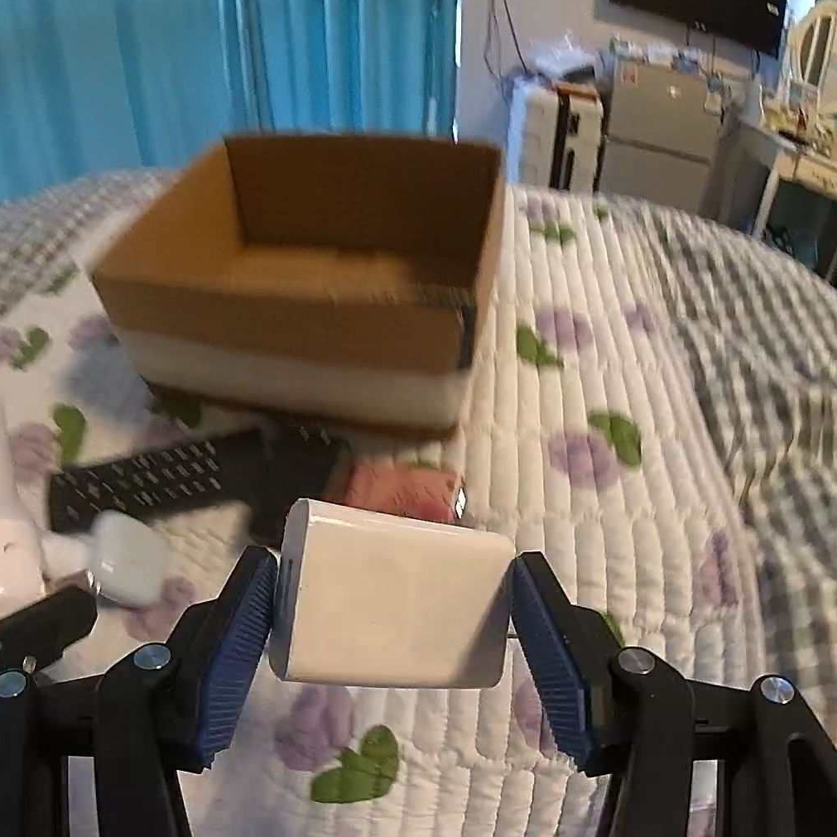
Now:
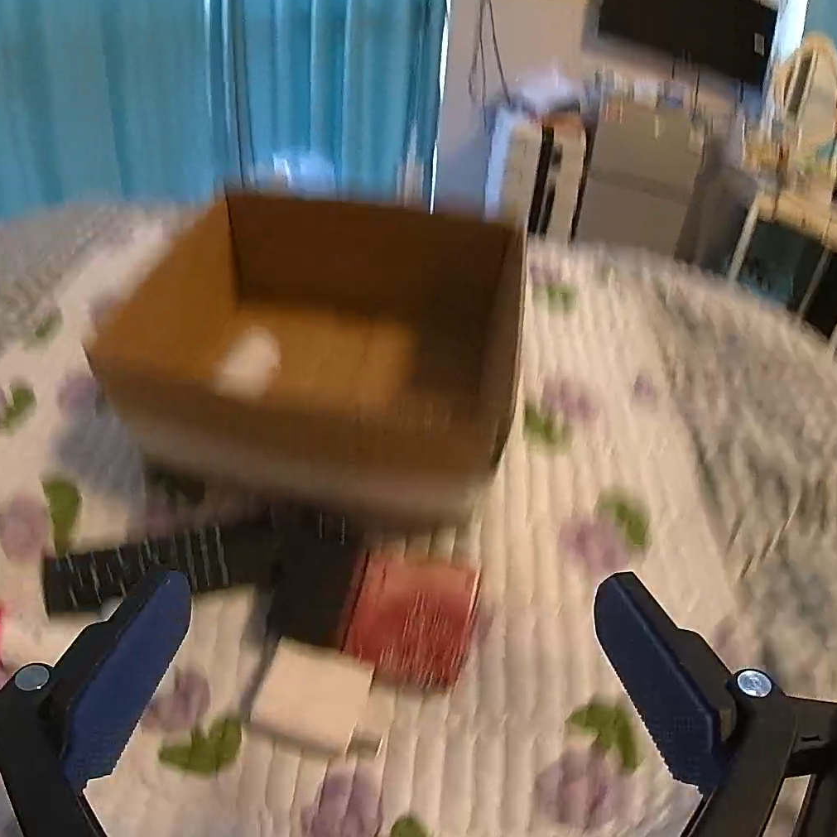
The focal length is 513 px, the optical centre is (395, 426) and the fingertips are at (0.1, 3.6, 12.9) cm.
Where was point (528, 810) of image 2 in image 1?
[507, 729]
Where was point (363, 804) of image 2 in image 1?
[335, 713]
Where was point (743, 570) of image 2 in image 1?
[742, 489]
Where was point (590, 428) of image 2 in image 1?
[584, 351]
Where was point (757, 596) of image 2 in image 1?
[758, 514]
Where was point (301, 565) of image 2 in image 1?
[285, 473]
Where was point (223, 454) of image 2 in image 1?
[215, 366]
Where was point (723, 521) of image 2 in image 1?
[722, 439]
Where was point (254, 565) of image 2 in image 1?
[242, 475]
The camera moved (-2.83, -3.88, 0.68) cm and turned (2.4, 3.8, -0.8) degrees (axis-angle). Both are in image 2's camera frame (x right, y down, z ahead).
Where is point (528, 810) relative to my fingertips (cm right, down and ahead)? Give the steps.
Same point in image 1: (507, 729)
Lens distortion: too large to triangulate
Depth by eye ~ 18.9 cm
Right of the camera ~ 6.4 cm
Down from the camera ~ 18.4 cm
Offset = (right, down, depth) - fingertips = (6.4, 18.4, 18.9) - (0.1, 3.6, 12.9) = (6.3, 14.8, 6.0) cm
Is that point where the fingertips would close? no
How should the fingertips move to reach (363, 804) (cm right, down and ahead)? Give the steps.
Same point in image 1: (335, 713)
Lens distortion: large, but it mostly cancels out here
Corrected for the turn = (335, 713) rotated by (-2.4, -3.8, 0.8) degrees = (294, 744)
Shift in x = 294 - 363 = -69 px
Pixels from centre = 294 - 395 = -101 px
Depth = (focal length * move right - pixels from centre * move ahead) / shift = (513 * (-2.83) - (-101) * 0.68) / (-69) = (-1451.79 - (-68.68)) / (-69) = -1383.11 / (-69) = 20.0 cm
Right of the camera ~ -1.6 cm
Down from the camera ~ 18.5 cm
Offset = (right, down, depth) - fingertips = (-1.6, 18.5, 20.0) - (0.1, 3.6, 12.9) = (-1.7, 14.9, 7.1) cm
Is that point where the fingertips would close? no
